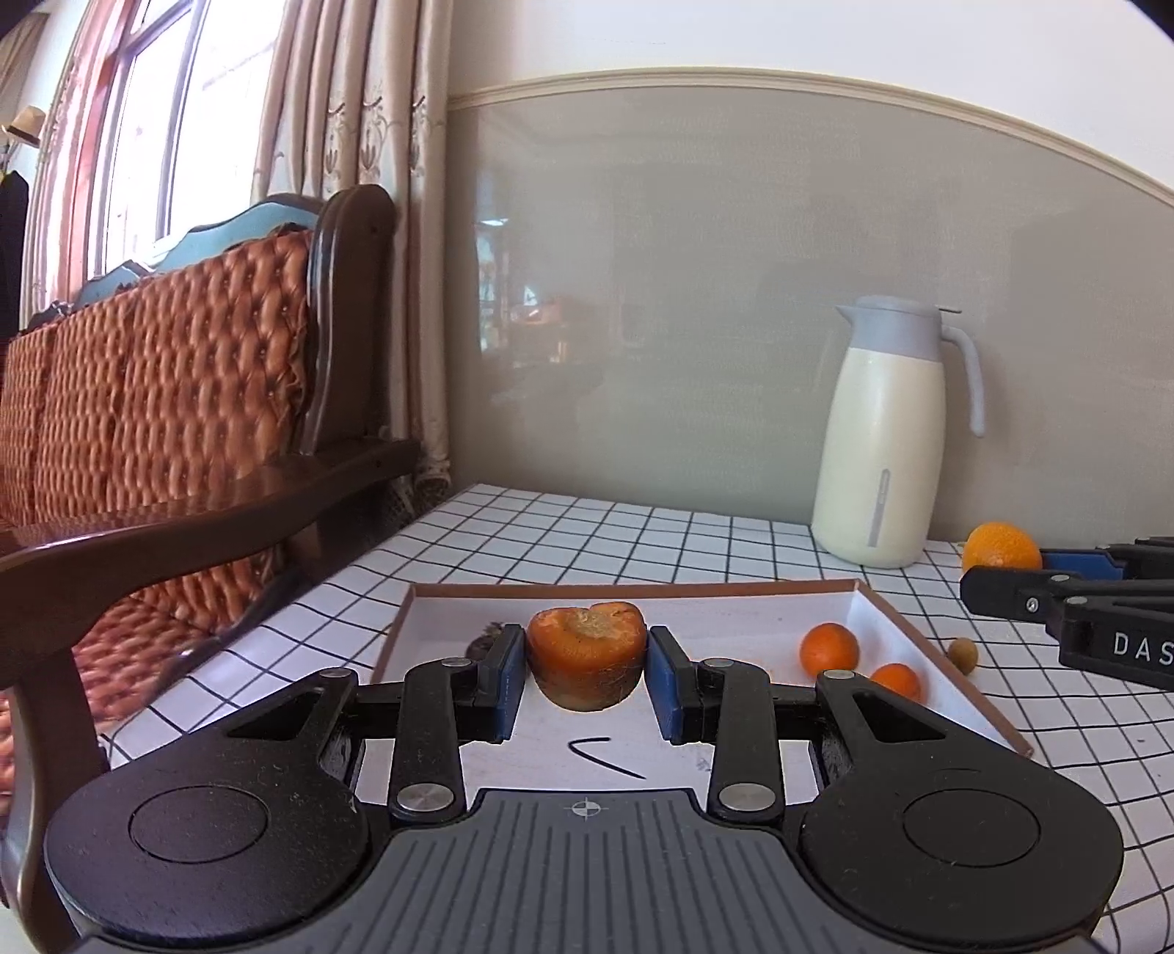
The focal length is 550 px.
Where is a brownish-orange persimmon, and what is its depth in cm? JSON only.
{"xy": [585, 657], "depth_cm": 13.5}
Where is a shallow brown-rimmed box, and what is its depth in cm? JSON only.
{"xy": [422, 591], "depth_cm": 35.9}
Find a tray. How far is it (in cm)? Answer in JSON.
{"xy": [609, 750], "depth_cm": 28.2}
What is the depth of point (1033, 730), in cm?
25.9
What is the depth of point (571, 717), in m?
0.31
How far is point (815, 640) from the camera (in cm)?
33.7
